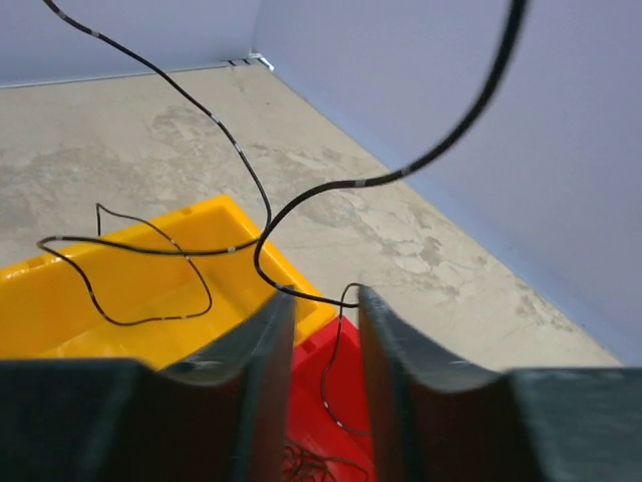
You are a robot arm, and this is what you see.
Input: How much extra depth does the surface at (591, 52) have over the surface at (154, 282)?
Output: 106 mm.
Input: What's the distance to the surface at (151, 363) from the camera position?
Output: 264 mm.
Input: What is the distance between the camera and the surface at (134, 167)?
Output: 380 mm.
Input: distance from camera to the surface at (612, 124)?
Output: 394 mm.
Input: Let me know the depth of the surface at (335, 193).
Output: 461 mm.
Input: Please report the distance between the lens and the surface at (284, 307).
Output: 117 mm.
